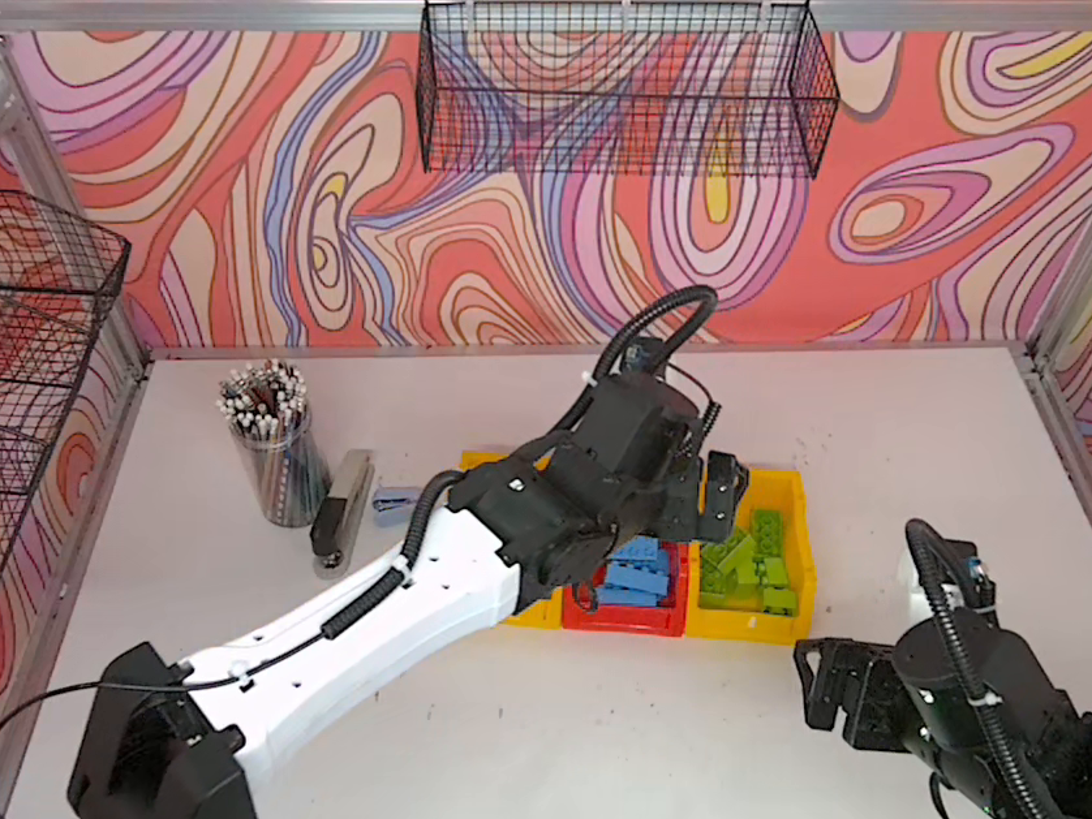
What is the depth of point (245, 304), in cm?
123.1
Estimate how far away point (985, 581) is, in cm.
61.2
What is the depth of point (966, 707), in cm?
50.3
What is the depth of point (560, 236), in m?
1.166
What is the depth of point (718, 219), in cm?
115.7
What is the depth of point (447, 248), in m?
1.170
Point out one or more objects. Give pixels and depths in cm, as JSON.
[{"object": "green long brick", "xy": [768, 527], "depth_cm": 104.1}, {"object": "grey stapler", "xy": [332, 526], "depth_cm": 100.4}, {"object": "cup of pencils", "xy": [265, 408], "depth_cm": 94.0}]
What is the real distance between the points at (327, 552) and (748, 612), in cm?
44.1
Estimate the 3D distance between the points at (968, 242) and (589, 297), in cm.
47.2
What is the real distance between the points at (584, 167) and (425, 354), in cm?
33.3
